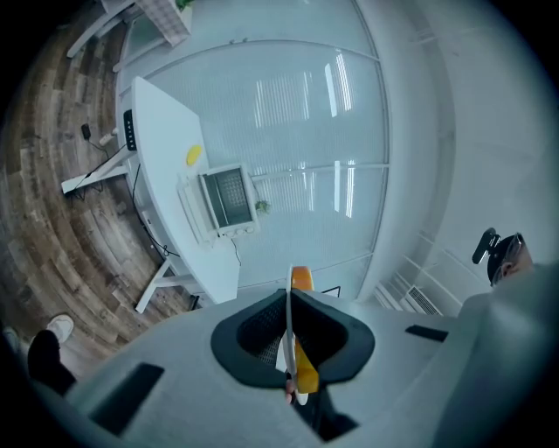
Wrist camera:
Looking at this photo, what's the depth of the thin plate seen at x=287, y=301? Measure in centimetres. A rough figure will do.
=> 10 cm
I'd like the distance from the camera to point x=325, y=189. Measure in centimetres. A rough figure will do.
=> 109 cm
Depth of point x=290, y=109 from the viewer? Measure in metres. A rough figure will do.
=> 0.77 m
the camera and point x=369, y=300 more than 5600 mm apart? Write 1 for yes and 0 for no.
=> 0
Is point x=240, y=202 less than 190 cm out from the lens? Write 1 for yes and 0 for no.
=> 1
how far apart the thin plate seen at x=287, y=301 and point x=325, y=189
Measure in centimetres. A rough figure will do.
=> 112 cm
